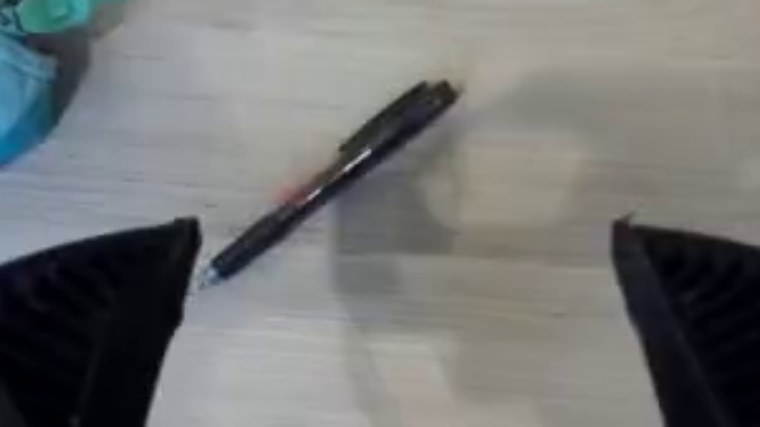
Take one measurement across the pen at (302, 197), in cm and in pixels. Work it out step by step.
Actual size ≈ 13.4 cm
Edges: (202, 276), (449, 83)
Apparent size = √((449 − 202)² + (276 − 83)²) = 313 px
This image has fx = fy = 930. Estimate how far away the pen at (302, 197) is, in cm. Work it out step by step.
Distance = focal length × actual size / apparent size = 930 × 13.4 / 313 = 39.8 cm
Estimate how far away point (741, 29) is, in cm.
38.5
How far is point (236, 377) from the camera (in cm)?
40.2
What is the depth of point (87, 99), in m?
0.408
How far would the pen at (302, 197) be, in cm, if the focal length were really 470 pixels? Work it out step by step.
Distance = focal length × actual size / apparent size = 470 × 13.4 / 313 = 20.1 cm
